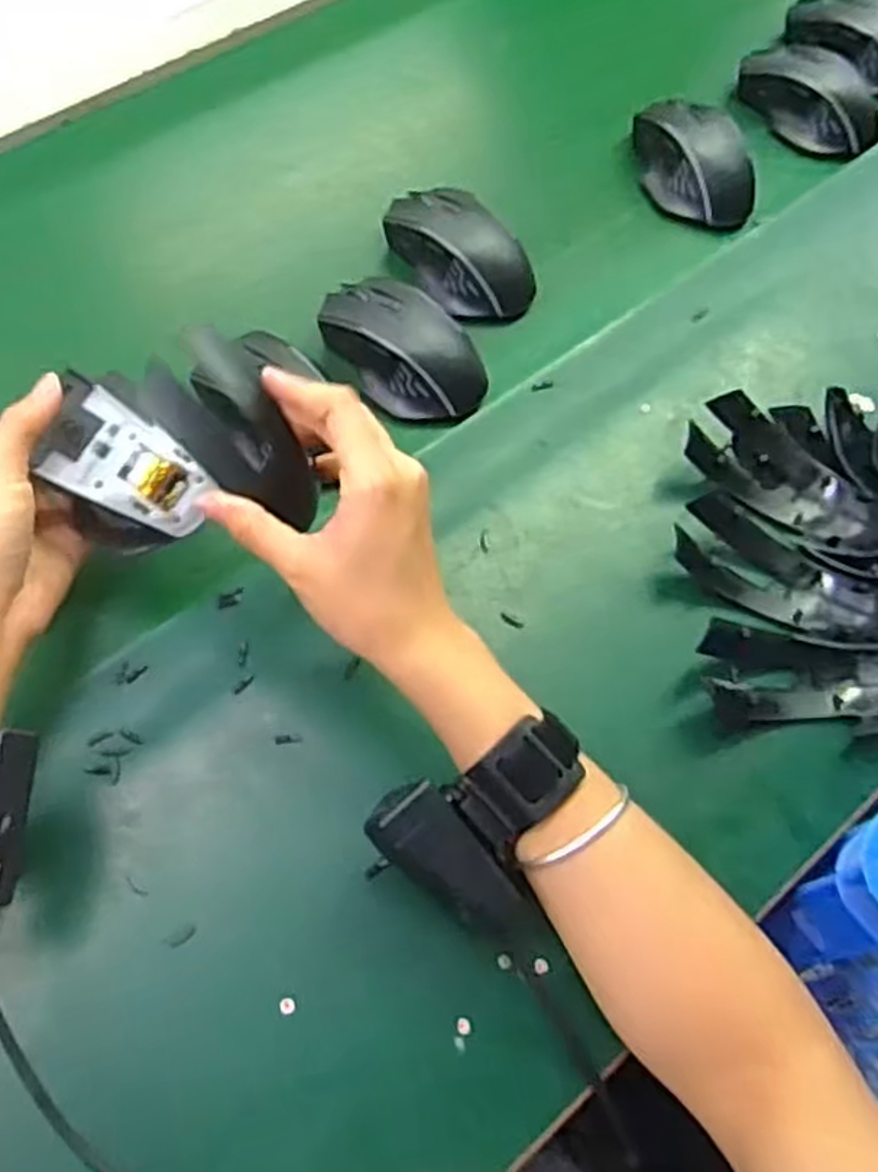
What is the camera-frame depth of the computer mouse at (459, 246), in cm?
61.9
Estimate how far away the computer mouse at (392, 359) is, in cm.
57.5
